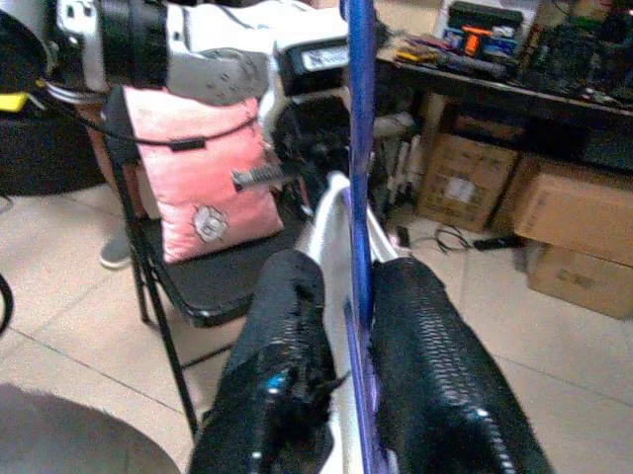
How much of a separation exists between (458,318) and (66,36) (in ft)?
1.007

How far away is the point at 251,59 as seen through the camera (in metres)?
0.295

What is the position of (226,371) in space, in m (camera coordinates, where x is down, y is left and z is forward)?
(0.023, 0.015, 0.066)

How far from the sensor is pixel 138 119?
2.508 feet

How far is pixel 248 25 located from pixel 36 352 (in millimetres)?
1162

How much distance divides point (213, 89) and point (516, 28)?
130.5 cm

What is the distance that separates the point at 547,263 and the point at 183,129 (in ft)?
3.813

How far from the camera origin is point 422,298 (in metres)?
0.073

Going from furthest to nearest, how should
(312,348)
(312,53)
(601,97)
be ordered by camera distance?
(601,97), (312,53), (312,348)

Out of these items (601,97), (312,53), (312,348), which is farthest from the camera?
(601,97)

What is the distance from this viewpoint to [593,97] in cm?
106.5

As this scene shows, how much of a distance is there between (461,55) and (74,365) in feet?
4.549

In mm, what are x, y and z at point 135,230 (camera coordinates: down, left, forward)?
(-10, 396, 862)

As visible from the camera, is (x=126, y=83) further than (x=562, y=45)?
No

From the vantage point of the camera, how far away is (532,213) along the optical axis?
123.8 cm

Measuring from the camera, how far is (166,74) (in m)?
0.292

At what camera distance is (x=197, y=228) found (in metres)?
0.854

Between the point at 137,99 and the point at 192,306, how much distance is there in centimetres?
41.3

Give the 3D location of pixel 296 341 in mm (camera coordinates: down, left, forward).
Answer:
(17, 4, 65)

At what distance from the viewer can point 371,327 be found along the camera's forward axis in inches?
3.35

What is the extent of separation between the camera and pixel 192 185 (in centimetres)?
82.7

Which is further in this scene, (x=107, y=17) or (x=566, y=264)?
(x=566, y=264)

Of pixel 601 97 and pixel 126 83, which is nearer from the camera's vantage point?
pixel 126 83
